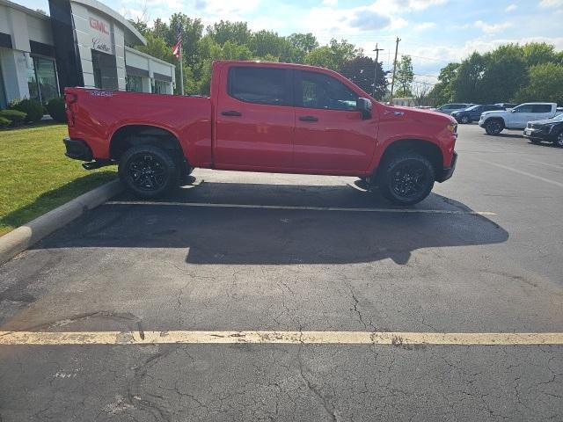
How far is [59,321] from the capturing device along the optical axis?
3.09 m

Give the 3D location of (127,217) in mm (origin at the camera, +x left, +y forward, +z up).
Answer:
(2200, 5672, -94)

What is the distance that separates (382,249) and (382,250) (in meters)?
0.03

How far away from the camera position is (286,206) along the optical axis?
259 inches

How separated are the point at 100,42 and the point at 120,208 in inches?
846

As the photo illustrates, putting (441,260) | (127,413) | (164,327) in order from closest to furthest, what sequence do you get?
(127,413), (164,327), (441,260)

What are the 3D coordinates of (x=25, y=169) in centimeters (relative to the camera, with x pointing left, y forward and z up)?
(484, 751, 79)

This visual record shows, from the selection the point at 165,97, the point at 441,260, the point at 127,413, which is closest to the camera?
the point at 127,413

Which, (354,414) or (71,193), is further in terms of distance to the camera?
(71,193)

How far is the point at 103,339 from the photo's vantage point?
2873 millimetres

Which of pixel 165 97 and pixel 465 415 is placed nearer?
pixel 465 415

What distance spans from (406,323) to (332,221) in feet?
8.96

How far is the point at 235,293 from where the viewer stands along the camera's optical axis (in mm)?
3621

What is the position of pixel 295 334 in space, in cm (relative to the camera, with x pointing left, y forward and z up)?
(-10, 303, -94)

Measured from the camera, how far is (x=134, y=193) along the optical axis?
6.47m

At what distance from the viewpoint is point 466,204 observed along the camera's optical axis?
723cm

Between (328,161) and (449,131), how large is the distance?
2085 millimetres

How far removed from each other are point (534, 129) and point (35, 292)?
21576 mm

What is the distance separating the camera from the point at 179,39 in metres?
30.8

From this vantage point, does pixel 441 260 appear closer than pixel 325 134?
Yes

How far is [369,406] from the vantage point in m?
2.36

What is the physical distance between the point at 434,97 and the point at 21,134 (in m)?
79.2

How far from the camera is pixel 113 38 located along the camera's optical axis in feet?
83.4
